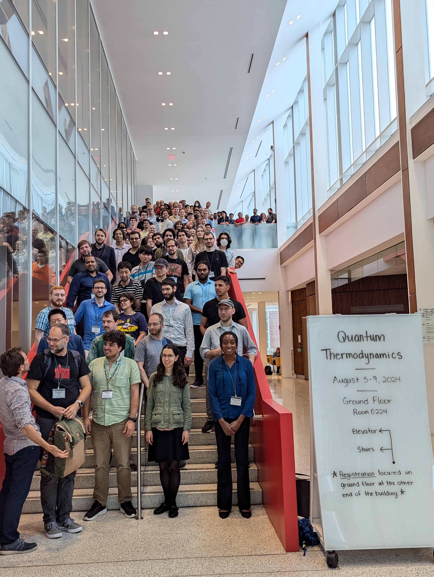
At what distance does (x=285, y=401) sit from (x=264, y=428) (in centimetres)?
739

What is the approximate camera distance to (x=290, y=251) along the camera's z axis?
17.8 meters

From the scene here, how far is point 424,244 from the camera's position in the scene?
776 cm

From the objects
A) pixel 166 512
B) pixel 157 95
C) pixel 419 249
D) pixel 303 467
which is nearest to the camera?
pixel 166 512

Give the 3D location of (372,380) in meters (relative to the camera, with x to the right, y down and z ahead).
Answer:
(1.19, 0.70, 3.76)

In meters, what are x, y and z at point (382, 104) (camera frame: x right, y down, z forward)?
(3.70, -4.12, 11.02)

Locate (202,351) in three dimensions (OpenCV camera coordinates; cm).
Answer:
(-16, 68, 529)

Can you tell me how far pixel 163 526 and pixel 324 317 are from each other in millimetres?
2212

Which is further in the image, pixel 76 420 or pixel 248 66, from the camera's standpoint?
pixel 248 66

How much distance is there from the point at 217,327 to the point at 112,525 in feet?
6.99

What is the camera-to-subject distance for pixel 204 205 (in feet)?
105

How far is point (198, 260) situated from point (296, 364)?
489 inches

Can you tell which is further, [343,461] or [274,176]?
[274,176]

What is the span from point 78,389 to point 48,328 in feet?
2.99

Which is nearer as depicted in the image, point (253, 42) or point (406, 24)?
point (406, 24)

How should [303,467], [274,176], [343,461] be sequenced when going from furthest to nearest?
[274,176] → [303,467] → [343,461]

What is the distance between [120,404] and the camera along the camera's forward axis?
4500mm

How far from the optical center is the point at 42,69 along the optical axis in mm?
7457

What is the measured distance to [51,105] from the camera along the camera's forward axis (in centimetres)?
792

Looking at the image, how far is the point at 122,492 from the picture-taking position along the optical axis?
4.41 m

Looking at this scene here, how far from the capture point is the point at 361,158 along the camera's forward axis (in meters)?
12.2

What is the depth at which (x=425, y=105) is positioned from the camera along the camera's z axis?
749 cm

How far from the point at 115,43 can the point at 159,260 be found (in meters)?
9.44
